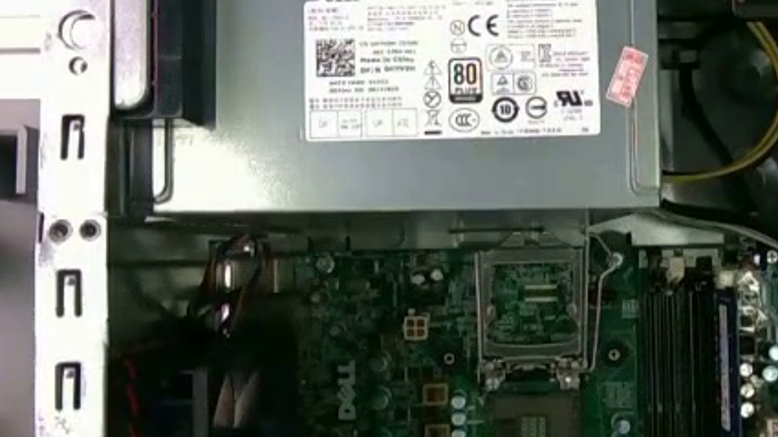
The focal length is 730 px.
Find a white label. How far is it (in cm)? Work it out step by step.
Pixel: (484, 55)
Endpoints: (305, 62), (598, 57)
Apparent size = sqrt((598 - 305)**2 + (62 - 57)**2) = 293 px
Real size ~ 7.8 cm
Distance from the camera = focal length * real size / apparent size = 730 * 7.8 / 293 = 19.4 cm
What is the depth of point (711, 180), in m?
0.345
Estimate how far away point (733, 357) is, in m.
0.304
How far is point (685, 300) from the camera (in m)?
0.327
